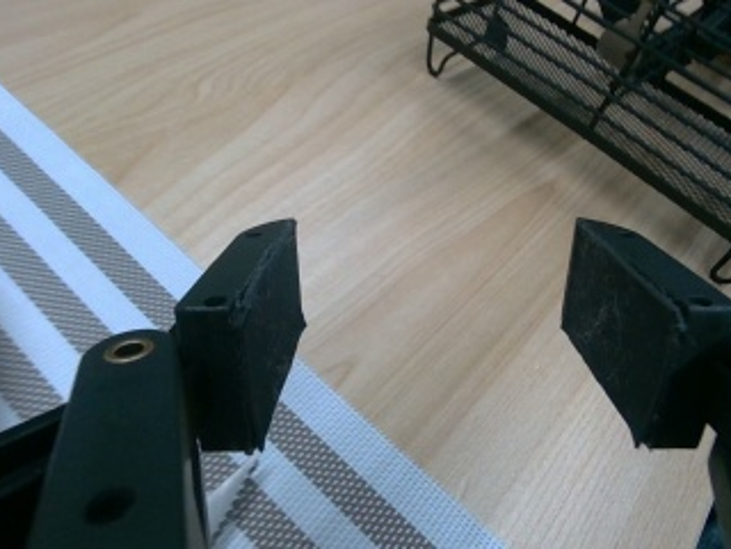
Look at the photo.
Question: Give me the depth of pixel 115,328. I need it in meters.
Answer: From the viewpoint of this photo, pixel 115,328 is 0.175 meters away.

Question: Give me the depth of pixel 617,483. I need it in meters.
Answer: From the viewpoint of this photo, pixel 617,483 is 0.162 meters away.

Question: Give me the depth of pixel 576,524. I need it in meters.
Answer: From the viewpoint of this photo, pixel 576,524 is 0.153 meters away.

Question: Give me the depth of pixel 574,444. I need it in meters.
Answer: From the viewpoint of this photo, pixel 574,444 is 0.168 meters away.

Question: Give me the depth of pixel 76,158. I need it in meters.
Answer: From the viewpoint of this photo, pixel 76,158 is 0.217 meters away.

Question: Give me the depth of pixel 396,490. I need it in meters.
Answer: From the viewpoint of this photo, pixel 396,490 is 0.154 meters away.

